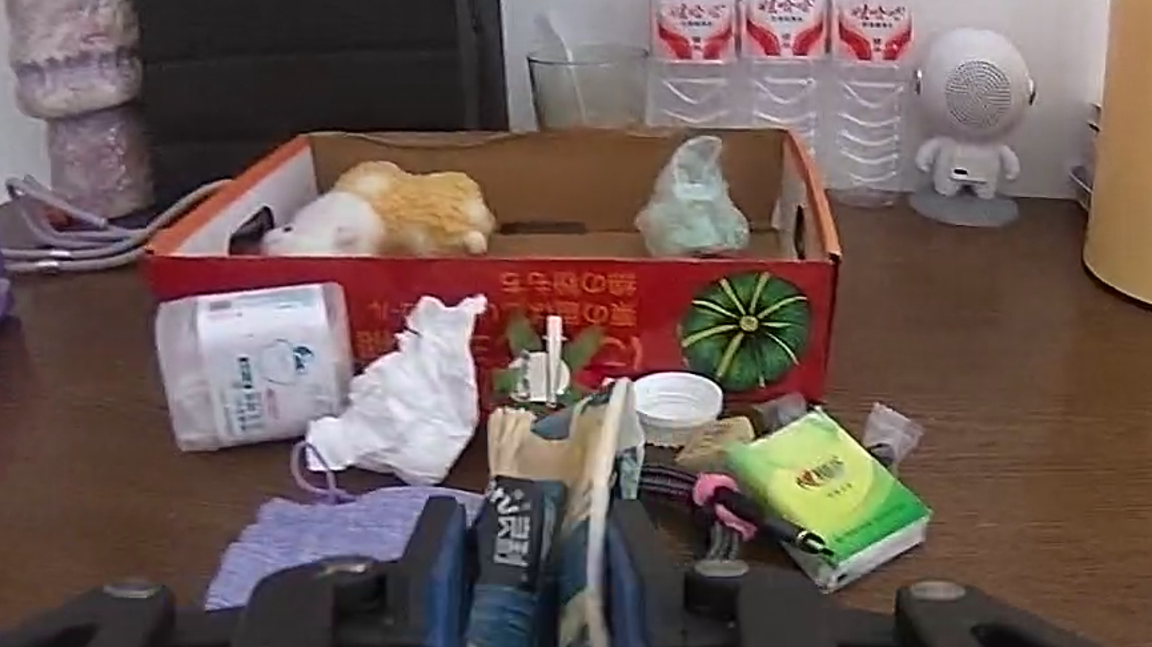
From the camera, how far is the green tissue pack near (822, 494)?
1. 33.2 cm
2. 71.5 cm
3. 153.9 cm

1

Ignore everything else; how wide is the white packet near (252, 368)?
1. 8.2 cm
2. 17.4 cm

1

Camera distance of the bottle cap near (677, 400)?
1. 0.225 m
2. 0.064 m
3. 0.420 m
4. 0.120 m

3

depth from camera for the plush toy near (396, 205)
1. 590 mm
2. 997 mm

1

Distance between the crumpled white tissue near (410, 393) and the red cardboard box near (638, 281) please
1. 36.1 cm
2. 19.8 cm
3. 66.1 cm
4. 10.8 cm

4

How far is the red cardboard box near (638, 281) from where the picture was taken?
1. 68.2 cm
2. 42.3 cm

2

